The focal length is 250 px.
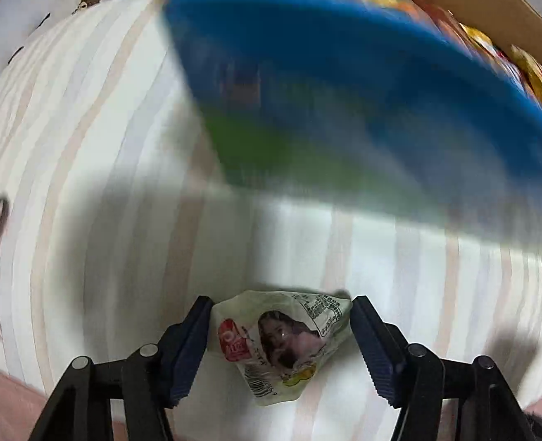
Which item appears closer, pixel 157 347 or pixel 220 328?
pixel 157 347

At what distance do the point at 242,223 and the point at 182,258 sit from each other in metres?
0.036

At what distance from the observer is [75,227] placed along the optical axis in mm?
113

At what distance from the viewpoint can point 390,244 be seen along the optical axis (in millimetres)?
132

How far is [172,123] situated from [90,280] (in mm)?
99

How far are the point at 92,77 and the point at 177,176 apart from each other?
0.111 meters

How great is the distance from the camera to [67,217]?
4.44 inches

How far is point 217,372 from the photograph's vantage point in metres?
0.114

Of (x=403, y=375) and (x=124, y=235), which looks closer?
(x=403, y=375)

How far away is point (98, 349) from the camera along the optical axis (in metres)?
0.106

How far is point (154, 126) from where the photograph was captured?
0.426ft

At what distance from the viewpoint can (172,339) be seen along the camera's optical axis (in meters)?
0.078

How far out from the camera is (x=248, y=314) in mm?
99

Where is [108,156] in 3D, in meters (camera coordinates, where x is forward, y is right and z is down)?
(0.124, -0.095, -0.038)

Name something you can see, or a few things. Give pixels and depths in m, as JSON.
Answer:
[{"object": "striped bedsheet", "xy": [93, 199], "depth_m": 0.118}, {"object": "pale green snack packet", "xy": [284, 339], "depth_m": 0.093}]

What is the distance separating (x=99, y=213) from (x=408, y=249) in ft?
0.580

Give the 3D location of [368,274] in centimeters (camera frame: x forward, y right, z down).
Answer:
(13.0, 5.3, 2.9)
